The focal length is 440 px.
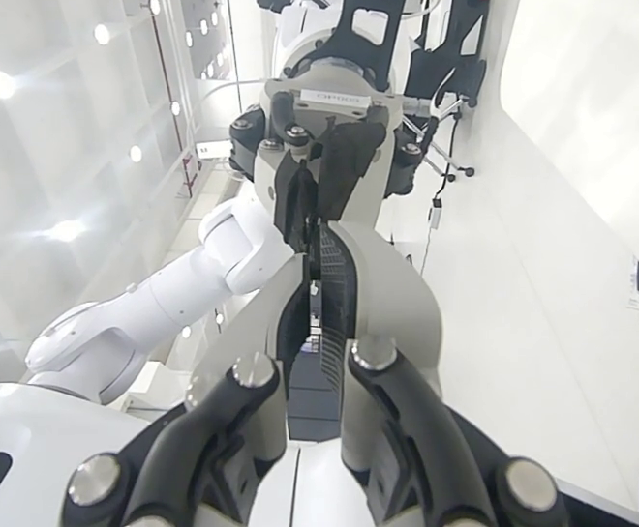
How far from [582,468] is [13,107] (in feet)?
19.62

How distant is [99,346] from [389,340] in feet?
1.93

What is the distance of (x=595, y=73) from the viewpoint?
38.5 centimetres

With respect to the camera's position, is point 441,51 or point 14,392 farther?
point 441,51

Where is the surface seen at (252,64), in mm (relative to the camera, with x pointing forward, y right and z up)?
(7114, -1138, 3375)

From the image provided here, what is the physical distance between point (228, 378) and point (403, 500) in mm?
39

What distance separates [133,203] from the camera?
6806mm

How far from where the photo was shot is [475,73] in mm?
2722

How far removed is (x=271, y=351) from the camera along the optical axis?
96 millimetres

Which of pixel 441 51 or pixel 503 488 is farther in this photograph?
pixel 441 51

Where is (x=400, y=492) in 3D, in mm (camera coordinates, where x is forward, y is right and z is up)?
(79, 15, -41)

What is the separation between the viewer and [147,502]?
0.219 feet

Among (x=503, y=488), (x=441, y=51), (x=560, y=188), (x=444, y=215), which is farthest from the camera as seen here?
(x=444, y=215)

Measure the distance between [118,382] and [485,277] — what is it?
7.779 ft

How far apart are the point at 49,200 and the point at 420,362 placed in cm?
631.8

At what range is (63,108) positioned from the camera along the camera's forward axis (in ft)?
17.61

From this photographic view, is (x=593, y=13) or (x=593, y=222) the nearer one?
(x=593, y=13)

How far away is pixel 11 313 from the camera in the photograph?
5.06 m

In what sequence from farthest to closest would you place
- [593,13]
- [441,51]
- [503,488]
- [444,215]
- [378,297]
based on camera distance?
[444,215] > [441,51] > [593,13] > [378,297] > [503,488]

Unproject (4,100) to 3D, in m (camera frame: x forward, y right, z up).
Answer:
(4.663, -3.489, 1.819)

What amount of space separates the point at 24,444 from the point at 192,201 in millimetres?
7847

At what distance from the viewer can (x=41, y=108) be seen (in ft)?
16.66

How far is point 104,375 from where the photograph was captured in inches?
22.86
